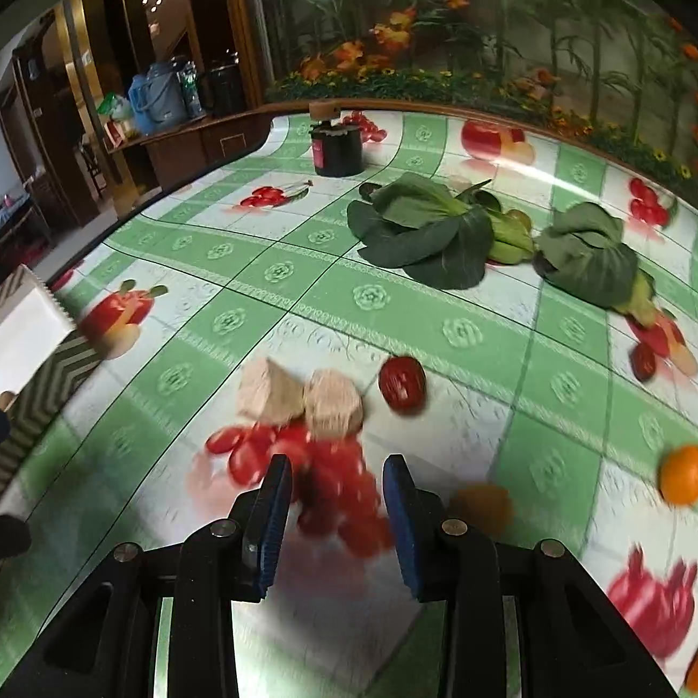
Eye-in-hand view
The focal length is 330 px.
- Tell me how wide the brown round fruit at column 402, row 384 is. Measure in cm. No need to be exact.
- roughly 2 centimeters
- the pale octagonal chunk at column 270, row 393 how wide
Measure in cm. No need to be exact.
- Just about 3 centimeters.
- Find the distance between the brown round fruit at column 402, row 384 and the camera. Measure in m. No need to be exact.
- It's about 0.14 meters away.
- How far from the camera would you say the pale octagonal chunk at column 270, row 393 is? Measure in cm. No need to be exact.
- Roughly 13 centimeters from the viewpoint.
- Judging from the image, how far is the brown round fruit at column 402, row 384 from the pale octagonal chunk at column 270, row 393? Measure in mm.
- Roughly 55 millimeters.
